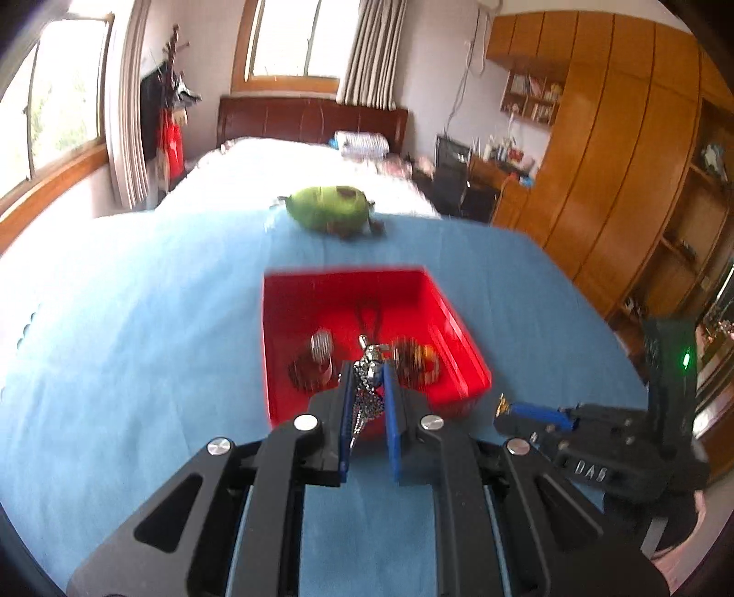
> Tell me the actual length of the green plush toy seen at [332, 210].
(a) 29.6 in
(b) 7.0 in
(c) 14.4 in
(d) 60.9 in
b
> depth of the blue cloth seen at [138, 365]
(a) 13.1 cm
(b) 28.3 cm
b
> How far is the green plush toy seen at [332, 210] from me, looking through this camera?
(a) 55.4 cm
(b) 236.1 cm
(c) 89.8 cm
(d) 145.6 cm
a
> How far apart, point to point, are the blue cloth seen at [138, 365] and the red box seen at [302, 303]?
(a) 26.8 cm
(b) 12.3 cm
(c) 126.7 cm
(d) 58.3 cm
a
